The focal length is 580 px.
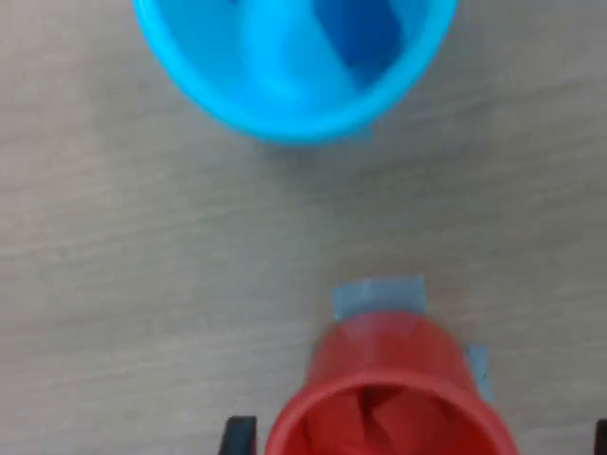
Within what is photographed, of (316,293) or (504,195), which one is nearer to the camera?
(504,195)

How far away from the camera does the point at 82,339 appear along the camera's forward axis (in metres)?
0.30

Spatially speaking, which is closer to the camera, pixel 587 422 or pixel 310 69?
pixel 310 69

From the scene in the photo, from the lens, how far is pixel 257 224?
0.27 meters

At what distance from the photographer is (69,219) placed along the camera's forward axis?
28.5 cm

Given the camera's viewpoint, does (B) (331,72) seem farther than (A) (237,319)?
No

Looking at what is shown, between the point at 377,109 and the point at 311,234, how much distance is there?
0.334 ft

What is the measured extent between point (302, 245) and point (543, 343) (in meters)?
0.12

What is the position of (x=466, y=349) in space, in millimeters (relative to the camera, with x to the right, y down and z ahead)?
(77, 57, 275)

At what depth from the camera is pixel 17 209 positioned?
0.29 metres

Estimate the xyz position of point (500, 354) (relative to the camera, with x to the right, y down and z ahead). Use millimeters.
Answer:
(93, 59, 273)

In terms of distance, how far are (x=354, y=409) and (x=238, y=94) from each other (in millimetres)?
145

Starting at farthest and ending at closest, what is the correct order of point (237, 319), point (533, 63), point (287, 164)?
point (237, 319), point (287, 164), point (533, 63)

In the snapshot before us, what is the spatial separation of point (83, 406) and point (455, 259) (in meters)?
0.21

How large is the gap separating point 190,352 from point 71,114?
12.9 cm

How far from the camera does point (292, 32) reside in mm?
241

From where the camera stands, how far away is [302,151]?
10.23 inches

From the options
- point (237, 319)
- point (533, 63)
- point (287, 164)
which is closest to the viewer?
point (533, 63)

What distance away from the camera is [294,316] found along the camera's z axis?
0.928 feet

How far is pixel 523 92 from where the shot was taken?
0.788 ft

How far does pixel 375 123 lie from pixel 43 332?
201 mm

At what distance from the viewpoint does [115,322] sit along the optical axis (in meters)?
0.30

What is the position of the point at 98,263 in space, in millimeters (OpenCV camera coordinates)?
(-101, 17, 289)
